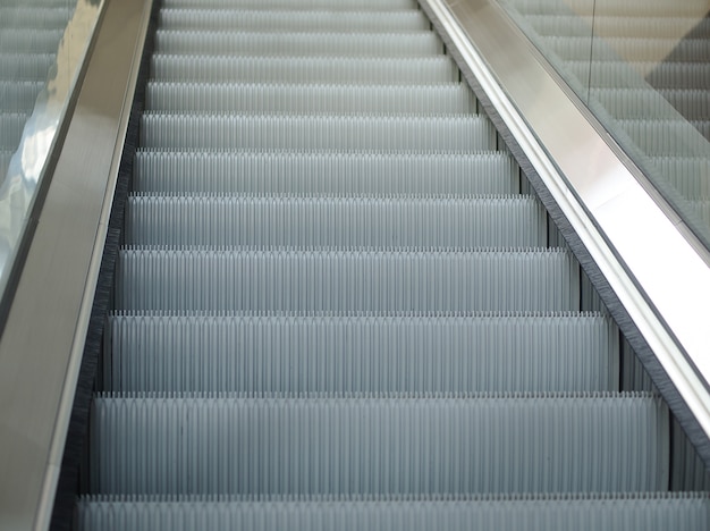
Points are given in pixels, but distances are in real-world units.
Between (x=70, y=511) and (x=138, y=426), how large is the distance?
18.3 inches

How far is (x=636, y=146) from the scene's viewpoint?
3.74 m

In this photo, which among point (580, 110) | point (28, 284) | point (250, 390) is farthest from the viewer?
point (580, 110)

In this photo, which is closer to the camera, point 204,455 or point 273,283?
point 204,455

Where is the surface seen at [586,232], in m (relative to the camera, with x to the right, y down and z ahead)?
(0.73, -0.10, 3.76)

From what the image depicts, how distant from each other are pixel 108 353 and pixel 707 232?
1653 mm

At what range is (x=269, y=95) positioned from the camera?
213 inches

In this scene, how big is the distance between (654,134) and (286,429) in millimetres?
1447

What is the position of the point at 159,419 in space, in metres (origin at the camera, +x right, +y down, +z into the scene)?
(-0.48, 0.38, 2.97)

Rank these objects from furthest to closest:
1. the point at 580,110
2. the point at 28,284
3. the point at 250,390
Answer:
the point at 580,110 → the point at 250,390 → the point at 28,284

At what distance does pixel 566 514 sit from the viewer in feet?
8.77

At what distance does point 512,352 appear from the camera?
3.42 meters

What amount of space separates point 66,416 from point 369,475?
0.81 meters

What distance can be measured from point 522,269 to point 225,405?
49.3 inches

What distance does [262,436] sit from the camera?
3.01m

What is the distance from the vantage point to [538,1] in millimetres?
5008

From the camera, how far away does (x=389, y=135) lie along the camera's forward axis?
5.06m

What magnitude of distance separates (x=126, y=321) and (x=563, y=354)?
4.09 feet

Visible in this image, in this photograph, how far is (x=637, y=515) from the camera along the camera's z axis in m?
2.70

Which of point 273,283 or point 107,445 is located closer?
point 107,445

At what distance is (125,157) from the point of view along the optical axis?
14.2 feet

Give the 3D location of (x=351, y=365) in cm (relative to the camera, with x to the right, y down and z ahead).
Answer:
(-1, 28, 340)

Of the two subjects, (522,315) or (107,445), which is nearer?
(107,445)
